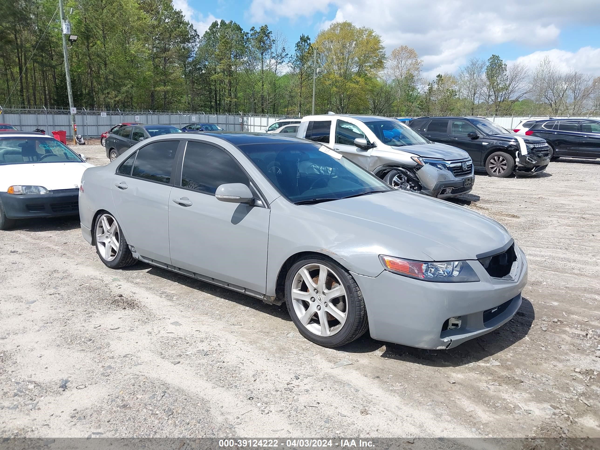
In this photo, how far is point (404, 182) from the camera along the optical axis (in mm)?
8906

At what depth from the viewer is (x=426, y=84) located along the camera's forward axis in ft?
215

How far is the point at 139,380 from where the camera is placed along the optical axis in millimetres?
3131

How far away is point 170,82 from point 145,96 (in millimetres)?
5369

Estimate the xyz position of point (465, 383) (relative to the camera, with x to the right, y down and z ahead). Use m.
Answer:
(1.12, 1.08, 3.15)

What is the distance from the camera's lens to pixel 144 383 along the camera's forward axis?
3.09m

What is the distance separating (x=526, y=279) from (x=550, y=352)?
596 mm

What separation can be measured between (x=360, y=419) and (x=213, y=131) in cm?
343

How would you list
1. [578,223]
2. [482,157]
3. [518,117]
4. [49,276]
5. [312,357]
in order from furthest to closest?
[518,117], [482,157], [578,223], [49,276], [312,357]

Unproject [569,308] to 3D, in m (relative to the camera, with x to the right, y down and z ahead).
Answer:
(2.58, 0.80, 4.44)

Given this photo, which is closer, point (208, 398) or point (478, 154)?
point (208, 398)

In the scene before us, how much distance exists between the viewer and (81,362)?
3373 mm

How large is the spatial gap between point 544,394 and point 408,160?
6.24 metres

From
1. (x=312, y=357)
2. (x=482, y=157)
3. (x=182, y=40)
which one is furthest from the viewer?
(x=182, y=40)

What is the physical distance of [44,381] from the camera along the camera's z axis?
3111 mm

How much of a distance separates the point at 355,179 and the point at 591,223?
19.2 feet

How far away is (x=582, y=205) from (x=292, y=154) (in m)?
8.29

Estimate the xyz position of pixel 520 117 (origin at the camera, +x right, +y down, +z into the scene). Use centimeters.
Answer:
(1904, -933, 4003)

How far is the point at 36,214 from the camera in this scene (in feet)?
23.7

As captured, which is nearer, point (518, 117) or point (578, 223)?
point (578, 223)

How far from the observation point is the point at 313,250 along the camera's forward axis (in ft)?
11.5

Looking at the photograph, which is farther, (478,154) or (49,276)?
(478,154)

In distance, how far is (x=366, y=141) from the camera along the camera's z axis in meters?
9.30
